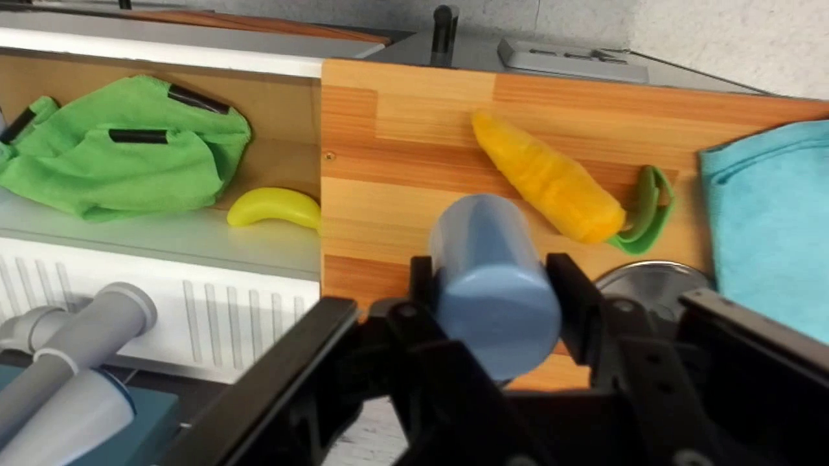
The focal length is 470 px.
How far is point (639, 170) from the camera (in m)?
0.292
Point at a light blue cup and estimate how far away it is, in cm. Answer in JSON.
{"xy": [499, 317], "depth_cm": 14.8}
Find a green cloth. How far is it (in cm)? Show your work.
Pixel: (143, 162)
Endpoints: (117, 80), (131, 216)
Span in pixels = √((131 - 117)² + (216 - 80)²) = 137 px
Actual span ≈ 11.7 cm
Depth = focal length × actual span / span in pixels = 470 × 11.7 / 137 = 40.1 cm
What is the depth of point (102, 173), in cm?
42.0
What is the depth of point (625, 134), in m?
0.284
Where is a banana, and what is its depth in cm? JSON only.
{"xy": [275, 207], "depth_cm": 43.1}
